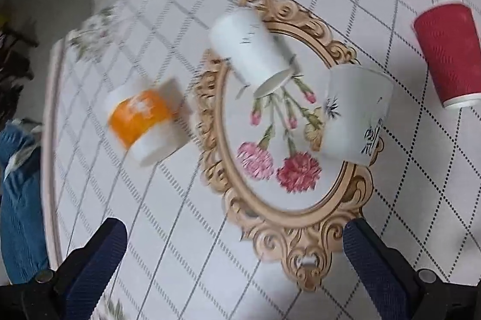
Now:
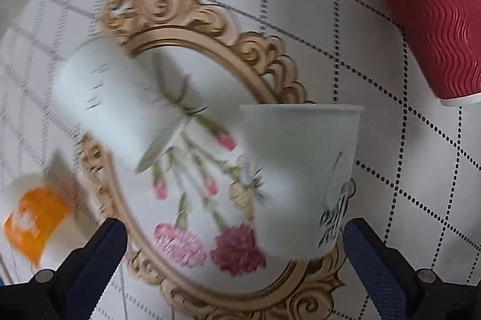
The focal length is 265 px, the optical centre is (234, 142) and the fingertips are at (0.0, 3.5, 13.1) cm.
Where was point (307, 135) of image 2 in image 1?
[366, 81]
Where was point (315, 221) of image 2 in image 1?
[362, 133]
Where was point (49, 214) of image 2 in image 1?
[160, 111]
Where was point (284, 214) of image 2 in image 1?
[346, 124]
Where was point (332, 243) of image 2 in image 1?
[368, 158]
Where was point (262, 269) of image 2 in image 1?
[311, 191]
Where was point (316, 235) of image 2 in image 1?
[361, 144]
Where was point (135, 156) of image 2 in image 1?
[260, 80]
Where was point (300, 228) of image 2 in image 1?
[354, 134]
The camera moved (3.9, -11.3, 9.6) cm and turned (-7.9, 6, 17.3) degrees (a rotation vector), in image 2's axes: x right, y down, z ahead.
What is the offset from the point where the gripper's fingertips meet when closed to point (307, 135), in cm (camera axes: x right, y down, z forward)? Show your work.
In image 1: (366, 81)
Lens distortion: too large to triangulate
Estimated depth ≈ 12.5 cm
Right of the camera = (x - centre x) · depth / focal length = (307 - 234) · 12.5 / 265 = 3.4 cm
Down from the camera = (y - centre y) · depth / focal length = (135 - 142) · 12.5 / 265 = -0.3 cm
Offset = (right, down, depth) - fingertips = (3.4, -0.3, 12.5) - (0.0, 3.5, 13.1) = (3.4, -3.8, -0.6) cm
Would closing now pinch that exact spot? no
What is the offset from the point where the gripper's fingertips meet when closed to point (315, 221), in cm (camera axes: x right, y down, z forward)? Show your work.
In image 1: (362, 133)
Lens distortion: large, but it mostly cancels out here
Corrected for the turn = (362, 133) rotated by (7.9, -6, -17.3) degrees = (319, 65)
Parallax in y = 65 - 221 = -156 px
Pixels from centre = 65 - 142 = -77 px
Depth = (focal length · move down - pixels from centre · move ahead) / parallax = (265 · (-11.3) - (-77) · 9.6) / (-156) = (-2994.5 - (-739.2)) / (-156) = -2255.3 / (-156) = 14.5 cm
Right of the camera ≈ 4.7 cm
Down from the camera ≈ 4.6 cm
Offset = (right, down, depth) - fingertips = (4.7, 4.6, 14.5) - (0.0, 3.5, 13.1) = (4.7, 1.1, 1.4) cm
Would closing now pinch that exact spot? maybe
